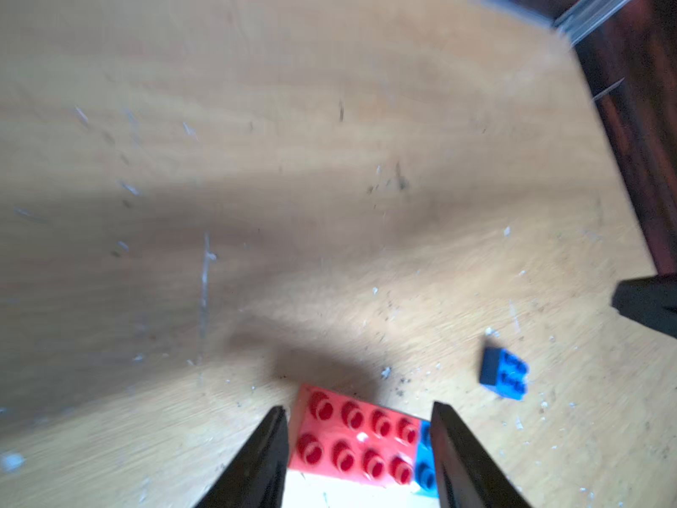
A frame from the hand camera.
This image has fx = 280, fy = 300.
Q: distance from camera to the surface at x=24, y=113?
A: about 15.8 cm
Q: What's the distance to the surface at x=576, y=288 from the camera position?
A: about 34.2 cm
Q: Find the depth of the surface at x=469, y=81.
A: about 34.6 cm
Q: Depth-wise, which is further back, the surface at x=197, y=75 or the surface at x=111, y=380?
A: the surface at x=197, y=75
